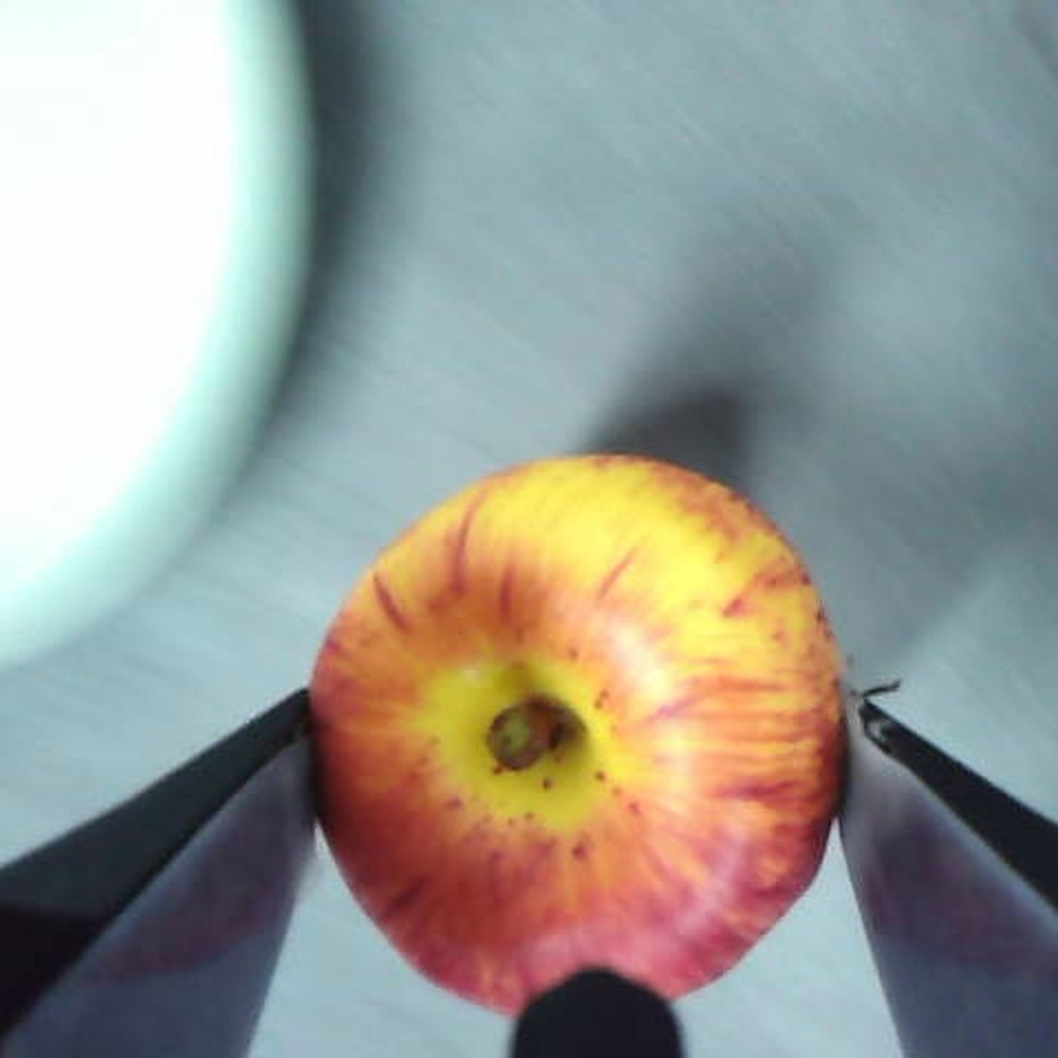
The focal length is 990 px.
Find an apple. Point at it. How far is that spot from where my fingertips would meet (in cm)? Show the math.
Where the fingertips would meet: pixel (581, 717), depth ~ 13.4 cm
Apple: pixel (576, 688), depth ~ 11.3 cm
Ahead = object depth - fingertip depth = 11.3 - 13.4 = -2.1 cm
Right of the fingertips ~ -0.1 cm
Down from the fingertips ~ -0.7 cm
Total distance = sqrt(ahead**2 + right**2 + down**2) = sqrt((-2.1)**2 + (-0.1)**2 + (-0.7)**2) = 2.2 cm
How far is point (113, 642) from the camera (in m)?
0.208
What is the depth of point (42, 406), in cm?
19.8
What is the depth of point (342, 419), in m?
0.196
